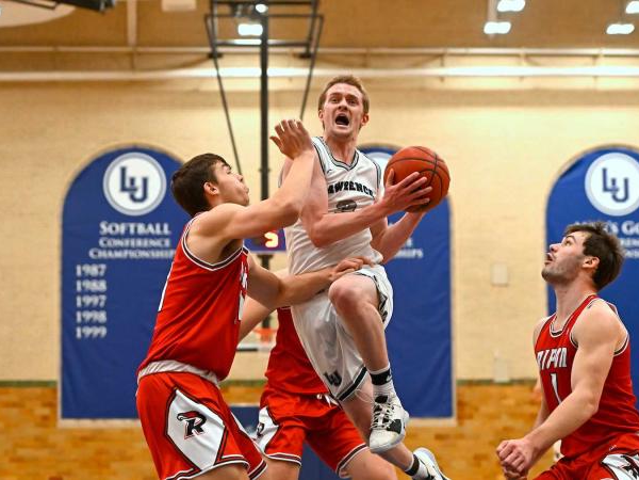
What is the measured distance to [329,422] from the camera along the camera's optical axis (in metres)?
6.29

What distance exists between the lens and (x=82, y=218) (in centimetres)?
1384

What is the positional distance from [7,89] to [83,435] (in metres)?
4.83

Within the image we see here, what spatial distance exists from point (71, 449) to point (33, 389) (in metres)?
0.94

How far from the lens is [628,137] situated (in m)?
14.2

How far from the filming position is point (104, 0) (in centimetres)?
1113

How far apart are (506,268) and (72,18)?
685cm

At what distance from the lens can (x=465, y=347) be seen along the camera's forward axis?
13.7 metres

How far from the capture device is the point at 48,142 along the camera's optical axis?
13972 mm

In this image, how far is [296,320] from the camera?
597 cm

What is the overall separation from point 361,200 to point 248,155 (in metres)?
8.26

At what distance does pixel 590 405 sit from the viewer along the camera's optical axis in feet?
17.5

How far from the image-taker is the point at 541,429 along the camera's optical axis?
17.1 feet

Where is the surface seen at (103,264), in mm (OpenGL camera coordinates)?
(-2891, -321, -13735)

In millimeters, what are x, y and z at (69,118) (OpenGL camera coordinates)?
(-3419, 1655, -14023)

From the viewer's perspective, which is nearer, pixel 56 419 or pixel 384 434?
pixel 384 434

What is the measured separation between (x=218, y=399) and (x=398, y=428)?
1.00 m

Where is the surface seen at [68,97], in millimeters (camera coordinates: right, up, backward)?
(-3447, 1954, -14078)

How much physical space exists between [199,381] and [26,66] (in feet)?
33.3

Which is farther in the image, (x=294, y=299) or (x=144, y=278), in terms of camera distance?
(x=144, y=278)

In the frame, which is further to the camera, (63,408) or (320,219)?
(63,408)
